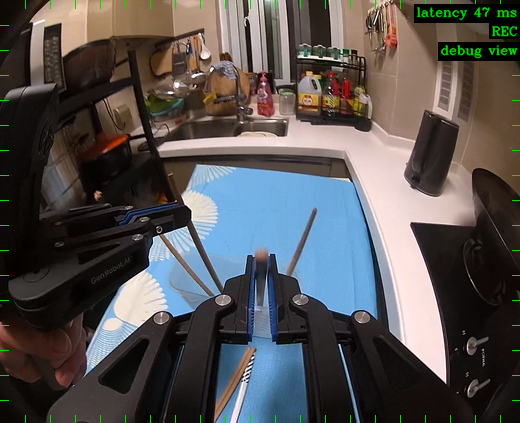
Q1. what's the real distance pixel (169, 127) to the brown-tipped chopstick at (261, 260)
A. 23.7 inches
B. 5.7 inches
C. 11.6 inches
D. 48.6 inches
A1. D. 48.6 inches

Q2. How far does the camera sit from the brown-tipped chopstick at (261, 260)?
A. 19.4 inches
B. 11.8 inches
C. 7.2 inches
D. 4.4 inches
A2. D. 4.4 inches

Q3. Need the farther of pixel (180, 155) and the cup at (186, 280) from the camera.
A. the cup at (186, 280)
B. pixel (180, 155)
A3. B. pixel (180, 155)

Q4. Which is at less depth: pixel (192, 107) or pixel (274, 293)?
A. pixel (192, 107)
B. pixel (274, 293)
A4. B. pixel (274, 293)

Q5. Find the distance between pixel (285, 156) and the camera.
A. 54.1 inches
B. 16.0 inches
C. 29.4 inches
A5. C. 29.4 inches

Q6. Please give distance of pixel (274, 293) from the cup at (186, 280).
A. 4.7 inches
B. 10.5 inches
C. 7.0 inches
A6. C. 7.0 inches

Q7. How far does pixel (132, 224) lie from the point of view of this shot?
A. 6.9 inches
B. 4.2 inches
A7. B. 4.2 inches

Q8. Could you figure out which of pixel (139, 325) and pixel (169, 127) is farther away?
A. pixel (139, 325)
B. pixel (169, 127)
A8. B. pixel (169, 127)

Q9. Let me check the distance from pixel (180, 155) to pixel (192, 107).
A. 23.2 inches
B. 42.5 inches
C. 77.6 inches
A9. A. 23.2 inches

